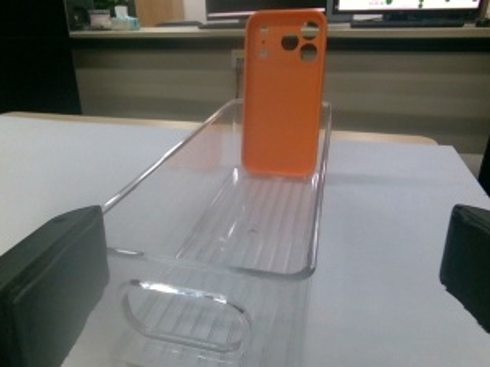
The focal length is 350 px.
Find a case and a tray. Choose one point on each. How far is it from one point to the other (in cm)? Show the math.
Case: at (285, 91), depth ≈ 33.7 cm
Tray: at (183, 154), depth ≈ 24.2 cm
Gap in the image plane ≈ 10.8 cm
Depth gap = 33.7 - 24.2 = 9.5 cm
Total distance = √(gap in the image plane² + depth gap²) = √(10.8² + 9.5²) = 14.4 cm
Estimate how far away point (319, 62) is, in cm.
32.4
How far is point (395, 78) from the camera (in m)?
1.405
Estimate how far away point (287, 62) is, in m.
0.331
